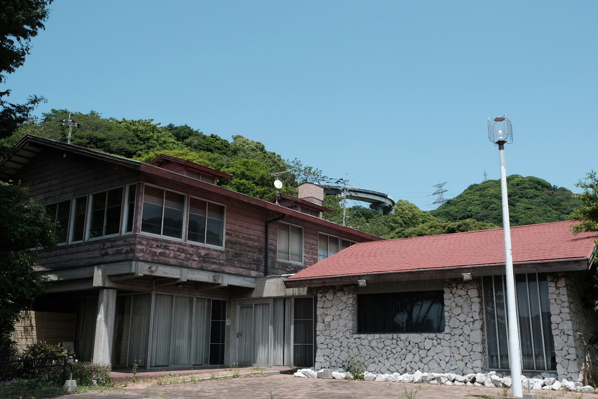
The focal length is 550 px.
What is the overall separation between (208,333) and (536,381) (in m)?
10.1

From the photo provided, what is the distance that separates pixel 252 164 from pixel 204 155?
3883 mm

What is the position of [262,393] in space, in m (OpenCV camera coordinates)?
(-0.76, 4.03, 11.52)

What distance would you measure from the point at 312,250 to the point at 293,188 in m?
27.3

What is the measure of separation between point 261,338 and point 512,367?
9835mm

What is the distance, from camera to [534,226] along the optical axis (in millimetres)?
16199

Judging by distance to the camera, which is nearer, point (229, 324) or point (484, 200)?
point (229, 324)

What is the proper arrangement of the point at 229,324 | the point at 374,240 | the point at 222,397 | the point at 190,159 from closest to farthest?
the point at 222,397
the point at 229,324
the point at 374,240
the point at 190,159

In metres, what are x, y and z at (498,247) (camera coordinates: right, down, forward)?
(5.33, 1.28, 14.65)

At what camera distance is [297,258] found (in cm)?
2110

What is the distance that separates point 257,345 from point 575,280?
9.86m

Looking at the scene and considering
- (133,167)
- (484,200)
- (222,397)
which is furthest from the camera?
(484,200)

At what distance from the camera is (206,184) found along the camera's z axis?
661 inches

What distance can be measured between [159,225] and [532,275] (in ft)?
33.1

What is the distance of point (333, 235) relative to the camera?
23.1 metres

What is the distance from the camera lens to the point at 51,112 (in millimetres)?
47251

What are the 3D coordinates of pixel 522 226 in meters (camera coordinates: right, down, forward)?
(6.77, 0.82, 16.59)

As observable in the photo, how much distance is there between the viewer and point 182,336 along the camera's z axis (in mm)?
17037

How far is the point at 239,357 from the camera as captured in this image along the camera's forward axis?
60.4ft

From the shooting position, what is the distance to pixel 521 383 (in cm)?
1077

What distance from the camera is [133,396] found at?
11.1 meters

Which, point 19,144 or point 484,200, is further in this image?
point 484,200

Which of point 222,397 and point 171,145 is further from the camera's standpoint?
point 171,145
